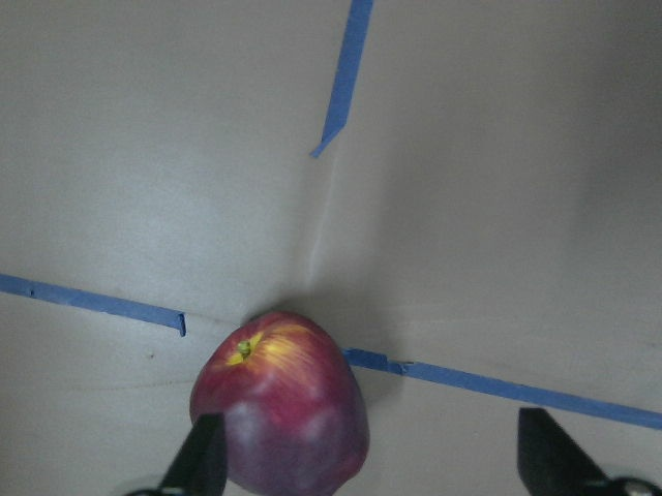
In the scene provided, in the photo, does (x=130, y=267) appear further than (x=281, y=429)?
Yes

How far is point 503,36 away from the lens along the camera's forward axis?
0.718ft

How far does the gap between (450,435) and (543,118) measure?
0.17m

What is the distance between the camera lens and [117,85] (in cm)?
22.7

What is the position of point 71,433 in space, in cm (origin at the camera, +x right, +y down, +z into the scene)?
(-14.9, 10.6, 27.3)

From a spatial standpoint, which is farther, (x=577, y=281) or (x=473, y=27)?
(x=577, y=281)

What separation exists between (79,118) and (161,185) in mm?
50

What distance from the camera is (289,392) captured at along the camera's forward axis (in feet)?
0.66

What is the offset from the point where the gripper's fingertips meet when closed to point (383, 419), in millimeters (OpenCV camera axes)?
(16, 37, 107)

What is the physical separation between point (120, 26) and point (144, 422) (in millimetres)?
206

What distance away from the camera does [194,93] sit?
0.746ft

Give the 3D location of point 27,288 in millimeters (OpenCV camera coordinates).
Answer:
(-161, 21, 252)

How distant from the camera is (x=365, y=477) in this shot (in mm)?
276

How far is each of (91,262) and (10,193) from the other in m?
0.05

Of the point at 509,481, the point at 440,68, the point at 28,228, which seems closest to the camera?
the point at 440,68

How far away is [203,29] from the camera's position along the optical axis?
0.724 feet

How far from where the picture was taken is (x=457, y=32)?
219 millimetres

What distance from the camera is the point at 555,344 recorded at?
254mm

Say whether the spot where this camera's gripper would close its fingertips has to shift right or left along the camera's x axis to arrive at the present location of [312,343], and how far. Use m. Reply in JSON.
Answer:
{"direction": "left", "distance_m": 0.021}

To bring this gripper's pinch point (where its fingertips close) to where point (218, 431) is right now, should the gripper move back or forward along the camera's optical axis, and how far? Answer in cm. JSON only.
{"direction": "back", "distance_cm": 2.2}

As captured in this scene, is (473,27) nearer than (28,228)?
Yes

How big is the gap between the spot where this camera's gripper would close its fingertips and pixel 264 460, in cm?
6.5

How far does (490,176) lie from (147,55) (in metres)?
0.17

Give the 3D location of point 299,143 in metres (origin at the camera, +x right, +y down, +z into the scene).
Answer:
(-0.016, -0.051, 0.232)

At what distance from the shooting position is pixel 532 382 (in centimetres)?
26.0

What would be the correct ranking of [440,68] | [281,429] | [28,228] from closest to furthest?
[281,429] < [440,68] < [28,228]

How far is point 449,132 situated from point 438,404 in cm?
14.5
